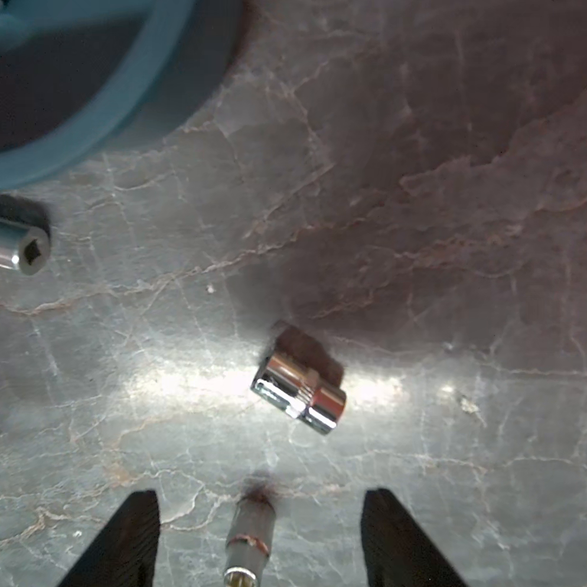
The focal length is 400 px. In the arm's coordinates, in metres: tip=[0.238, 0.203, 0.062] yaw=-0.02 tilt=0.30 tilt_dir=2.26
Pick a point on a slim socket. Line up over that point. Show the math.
Slim socket: at (250, 549)
Going straight down, the gripper lands at: (284, 401)
Offset right in the image ≈ -0.008 m
Offset up in the image ≈ -0.043 m
Image right, in the arm's axes = (cos(yaw), sin(yaw)) = (cos(-0.02), sin(-0.02)) = (1.000, -0.020)
Image up, in the arm's axes = (-sin(yaw), cos(yaw)) = (0.020, 1.000)
Move = offset right × image right + offset up × image up = -0.008 × (1.000, -0.020) + (-0.043) × (0.020, 1.000) = (-0.009, -0.043) m
Goal = tip + move = (0.238, 0.203) + (-0.009, -0.043) = (0.229, 0.160) m
Length of the move = √((-0.009)² + (-0.043)²) = 0.044 m
Already lined up (within 0.02 m)? 0.044 ≥ 0.02, so no
